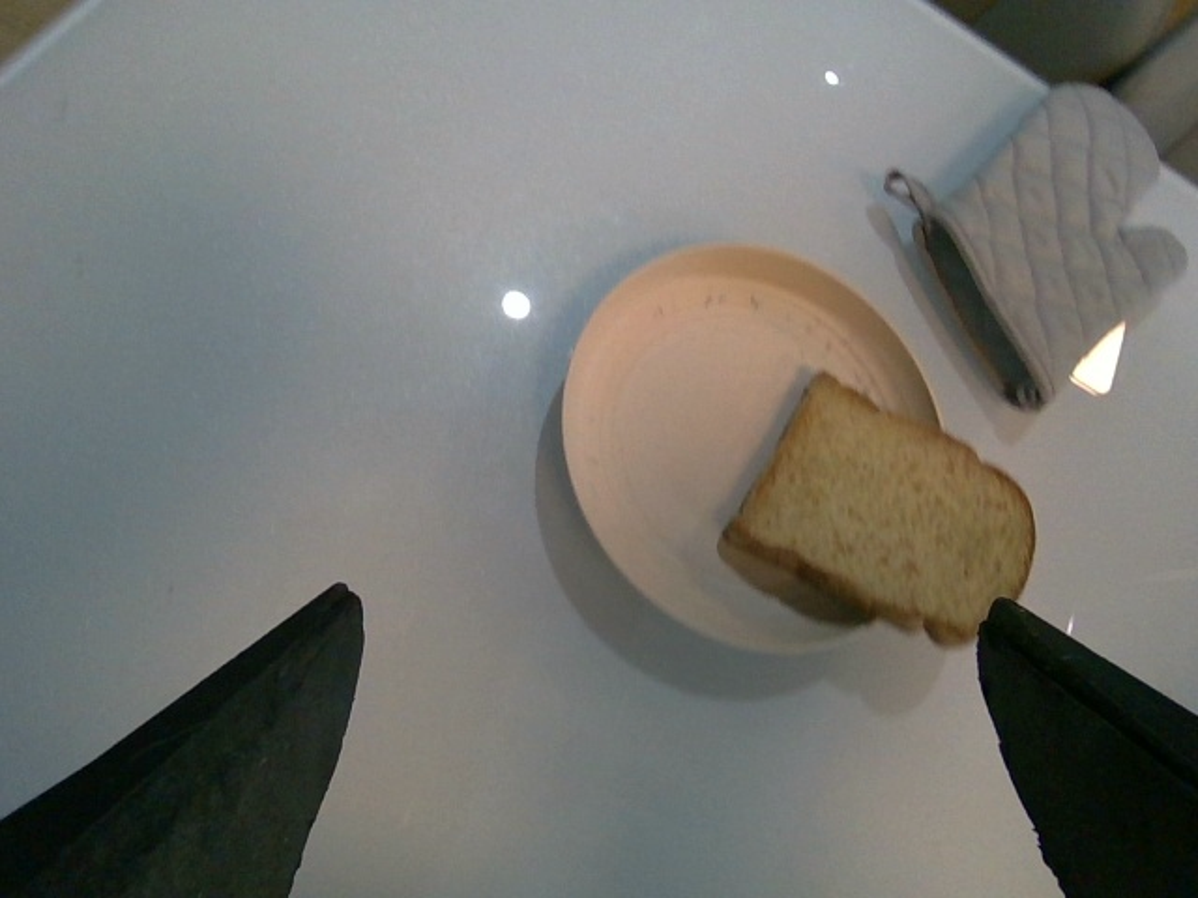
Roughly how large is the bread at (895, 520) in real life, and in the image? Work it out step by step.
True size ≈ 13.4 cm
Edge pixels: (776, 452), (1021, 592)
Size in the image = √((1021 − 776)² + (592 − 452)²) = 282 px
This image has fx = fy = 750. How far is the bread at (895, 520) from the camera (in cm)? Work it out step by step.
Distance = focal length × true size ÷ size in the image = 750 × 13.4 ÷ 282 = 35.6 cm
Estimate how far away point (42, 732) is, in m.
0.291
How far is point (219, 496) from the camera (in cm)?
33.2
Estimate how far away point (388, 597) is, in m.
0.335
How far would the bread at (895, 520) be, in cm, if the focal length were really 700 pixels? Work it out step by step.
Distance = focal length × true size ÷ size in the image = 700 × 13.4 ÷ 282 = 33.3 cm
